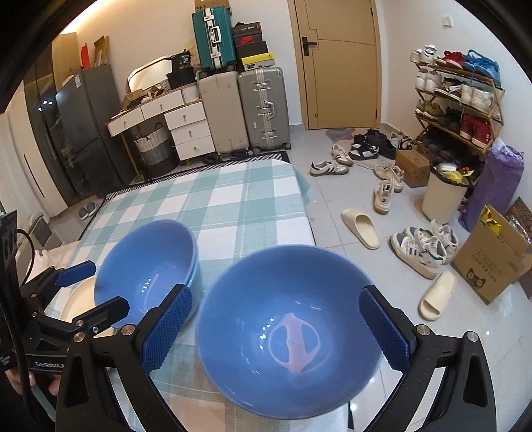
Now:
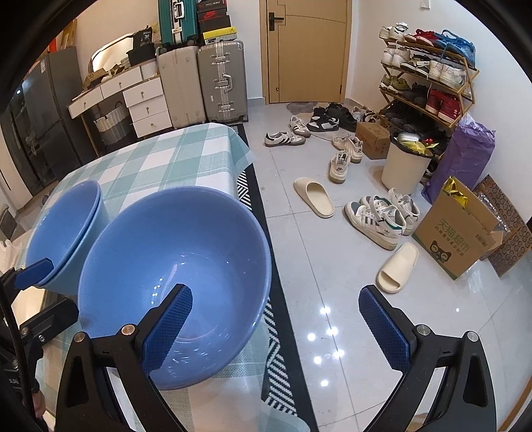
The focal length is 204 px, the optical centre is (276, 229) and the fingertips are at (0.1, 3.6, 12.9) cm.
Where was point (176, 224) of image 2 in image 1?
[285, 276]
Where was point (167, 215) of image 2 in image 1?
[278, 268]
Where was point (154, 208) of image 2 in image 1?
[266, 262]
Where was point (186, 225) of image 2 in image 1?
[295, 278]
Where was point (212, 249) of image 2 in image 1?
[316, 297]
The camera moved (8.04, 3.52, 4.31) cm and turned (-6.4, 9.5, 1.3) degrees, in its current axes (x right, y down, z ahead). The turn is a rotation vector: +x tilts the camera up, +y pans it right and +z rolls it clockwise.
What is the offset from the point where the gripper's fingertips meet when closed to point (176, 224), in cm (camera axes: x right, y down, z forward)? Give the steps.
Same point in image 1: (285, 276)
Lens distortion: too large to triangulate
Depth by eye ≈ 20.1 cm
Right of the camera ≈ -10.7 cm
Down from the camera ≈ -0.6 cm
From the fingertips = (right, down, depth) - fingertips = (-10.7, -0.6, 20.1) - (0.1, 3.6, 12.9) = (-10.8, -4.2, 7.2) cm
Between the fingers? no
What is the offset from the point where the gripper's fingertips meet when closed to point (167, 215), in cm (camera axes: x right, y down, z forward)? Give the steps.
Same point in image 1: (278, 268)
Lens distortion: too large to triangulate
Depth by eye ≈ 19.6 cm
Right of the camera ≈ -11.7 cm
Down from the camera ≈ -1.6 cm
From the fingertips = (right, down, depth) - fingertips = (-11.7, -1.6, 19.6) - (0.1, 3.6, 12.9) = (-11.8, -5.2, 6.7) cm
Between the fingers? no
